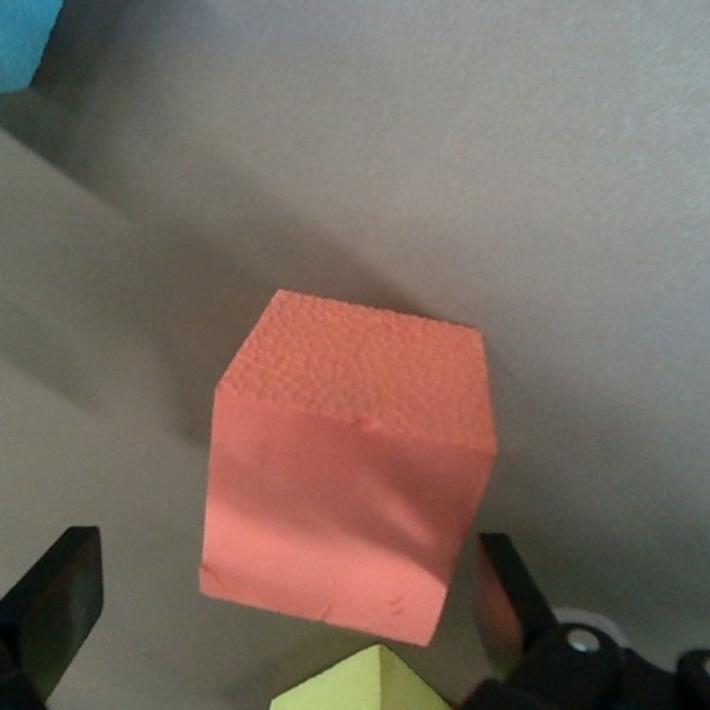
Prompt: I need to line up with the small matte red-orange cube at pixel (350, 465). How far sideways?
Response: Right: 0.6 in

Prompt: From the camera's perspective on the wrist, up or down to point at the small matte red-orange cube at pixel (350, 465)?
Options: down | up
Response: up

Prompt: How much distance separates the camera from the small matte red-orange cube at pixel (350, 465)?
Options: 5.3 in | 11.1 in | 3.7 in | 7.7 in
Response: 5.3 in

